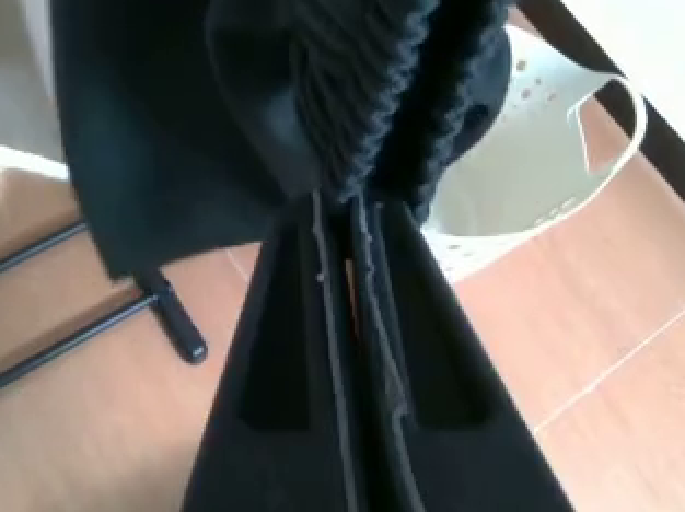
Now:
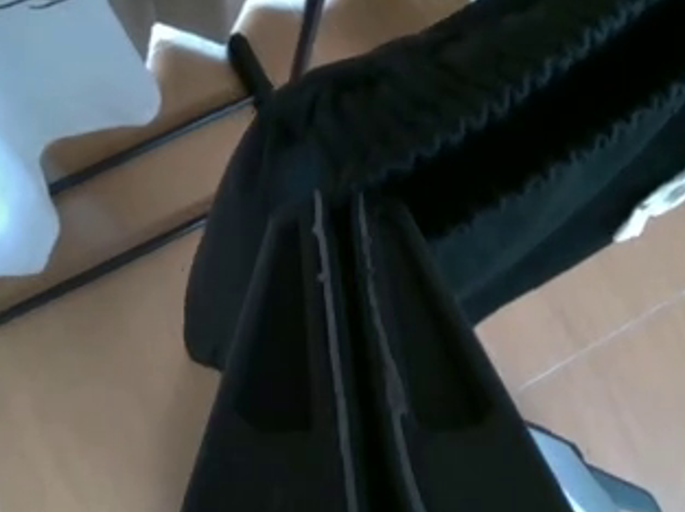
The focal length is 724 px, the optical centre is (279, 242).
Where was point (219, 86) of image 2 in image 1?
[58, 209]
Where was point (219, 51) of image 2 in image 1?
[61, 170]
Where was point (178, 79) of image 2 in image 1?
[16, 204]
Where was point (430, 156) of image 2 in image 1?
moved
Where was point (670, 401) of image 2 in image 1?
out of view
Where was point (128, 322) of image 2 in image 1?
out of view
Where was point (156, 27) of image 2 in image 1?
out of view
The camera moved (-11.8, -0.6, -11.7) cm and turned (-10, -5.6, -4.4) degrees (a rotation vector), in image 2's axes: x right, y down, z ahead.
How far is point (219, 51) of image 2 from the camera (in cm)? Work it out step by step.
Match in image 1: (61, 170)
Lens distortion: small
Without the rotation = (61, 170) rotated by (10, 5.6, 4.4) degrees = (141, 28)
Disparity in x = 141 - 219 = -78 px
Pixels from centre = 141 - 279 = -138 px
Depth = (focal length × move right - pixels from centre × move ahead) / disparity = (724 × (-11.8) - (-138) × (-11.7)) / (-78) = (-8543.2 - 1614.6) / (-78) = -10157.8 / (-78) = 130.2 cm
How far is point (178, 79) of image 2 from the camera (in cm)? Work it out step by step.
Match in image 1: (16, 204)
Lens distortion: small
Without the rotation = (16, 204) rotated by (10, 5.6, 4.4) degrees = (96, 60)
Disparity in x = 96 - 178 = -82 px
Pixels from centre = 96 - 279 = -183 px
Depth = (focal length × move right - pixels from centre × move ahead) / disparity = (724 × (-11.8) - (-183) × (-11.7)) / (-82) = (-8543.2 - 2141.1) / (-82) = -10684.3 / (-82) = 130.3 cm
